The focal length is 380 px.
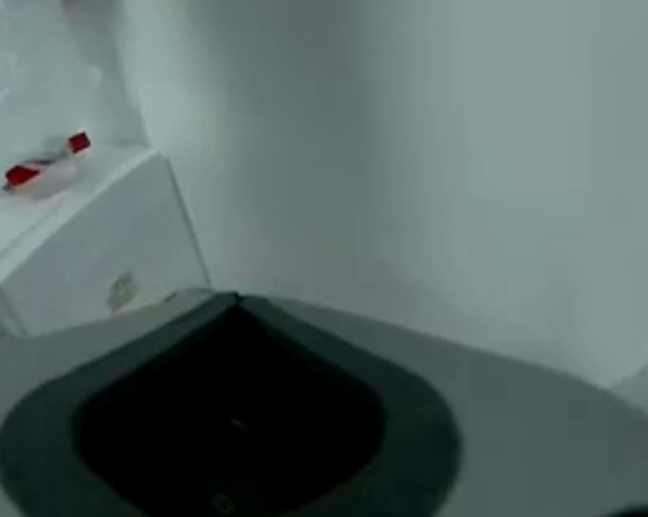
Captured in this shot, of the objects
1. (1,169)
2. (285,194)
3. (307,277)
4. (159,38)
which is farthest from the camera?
(307,277)

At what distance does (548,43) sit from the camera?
289mm

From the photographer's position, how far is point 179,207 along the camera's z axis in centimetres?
47.6

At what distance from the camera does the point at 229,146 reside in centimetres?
41.1

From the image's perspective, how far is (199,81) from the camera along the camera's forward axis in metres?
0.362

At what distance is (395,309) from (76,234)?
39.8 centimetres

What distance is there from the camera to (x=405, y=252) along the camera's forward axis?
18.39 inches

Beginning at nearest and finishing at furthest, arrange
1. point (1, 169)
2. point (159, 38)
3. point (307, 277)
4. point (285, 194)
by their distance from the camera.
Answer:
1. point (1, 169)
2. point (159, 38)
3. point (285, 194)
4. point (307, 277)

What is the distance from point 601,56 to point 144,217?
1.660ft

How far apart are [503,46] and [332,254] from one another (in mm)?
304

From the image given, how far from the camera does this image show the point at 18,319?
272 millimetres

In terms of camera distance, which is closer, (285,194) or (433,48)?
(433,48)

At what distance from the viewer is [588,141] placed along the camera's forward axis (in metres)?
0.345

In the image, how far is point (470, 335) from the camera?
1.790 feet

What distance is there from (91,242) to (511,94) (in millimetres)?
434

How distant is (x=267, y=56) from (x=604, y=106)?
342mm

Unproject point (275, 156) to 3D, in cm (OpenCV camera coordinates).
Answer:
(-5.3, -11.1, 41.0)

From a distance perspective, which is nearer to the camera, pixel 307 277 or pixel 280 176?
pixel 280 176

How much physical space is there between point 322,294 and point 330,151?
215mm

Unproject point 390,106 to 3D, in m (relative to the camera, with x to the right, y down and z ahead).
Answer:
(0.069, -0.144, 0.352)

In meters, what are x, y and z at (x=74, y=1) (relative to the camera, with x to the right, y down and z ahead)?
(-0.295, -0.284, 0.311)

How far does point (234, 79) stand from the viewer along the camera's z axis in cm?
35.5
